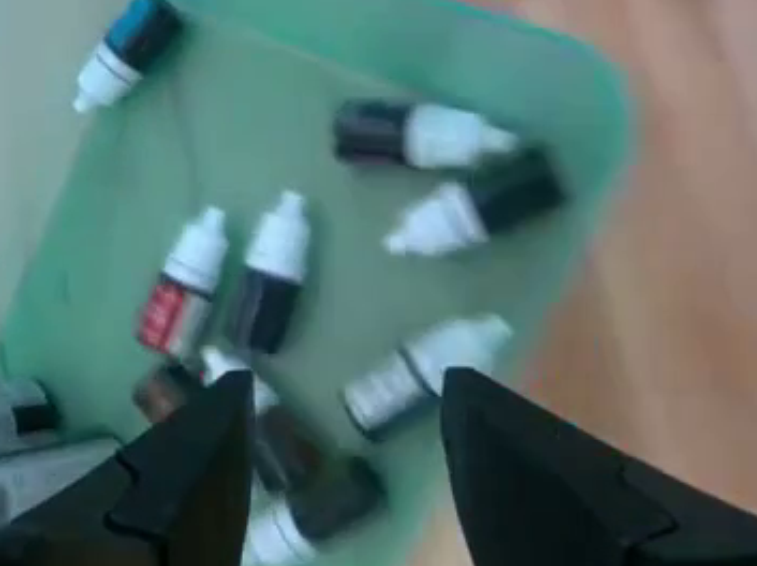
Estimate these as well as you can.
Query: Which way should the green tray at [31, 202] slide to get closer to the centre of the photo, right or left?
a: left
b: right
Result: b: right
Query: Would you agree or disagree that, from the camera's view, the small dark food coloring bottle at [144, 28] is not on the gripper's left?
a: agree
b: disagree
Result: b: disagree
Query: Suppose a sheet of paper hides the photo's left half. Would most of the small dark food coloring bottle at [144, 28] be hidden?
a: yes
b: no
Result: a: yes
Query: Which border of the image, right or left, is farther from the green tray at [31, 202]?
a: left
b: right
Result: b: right
